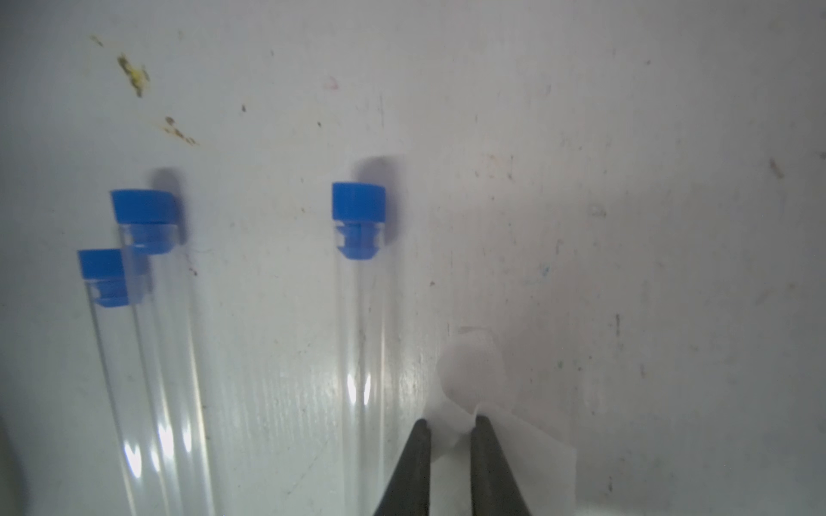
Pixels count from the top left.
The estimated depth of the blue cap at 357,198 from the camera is 8 cm.
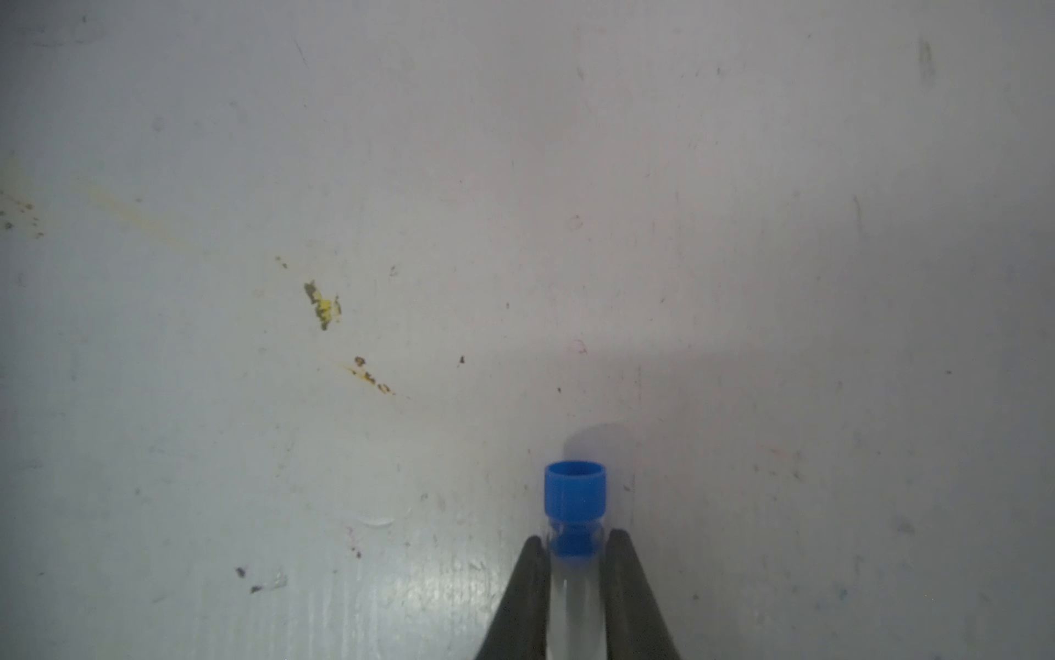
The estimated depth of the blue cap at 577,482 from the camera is 8 cm.
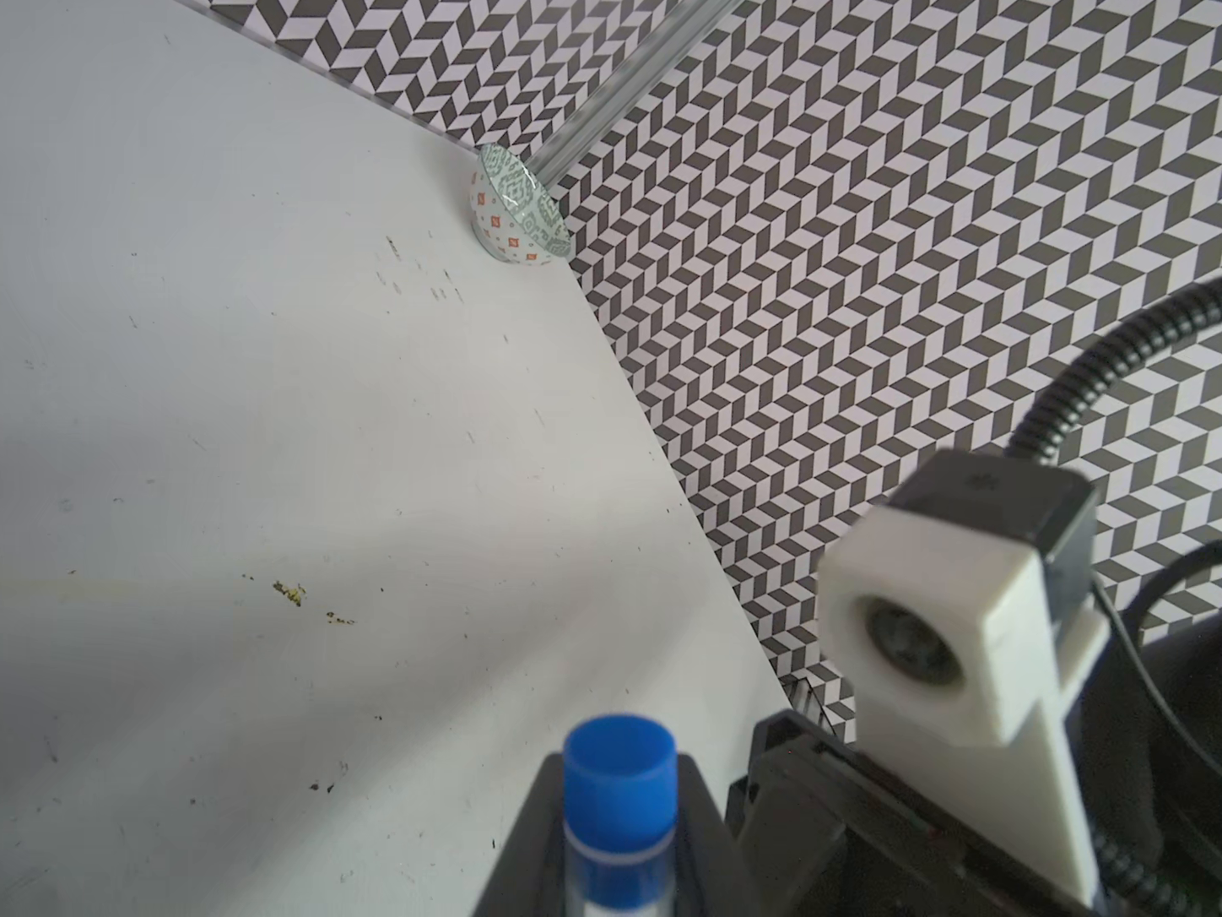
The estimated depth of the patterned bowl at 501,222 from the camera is 51 cm.
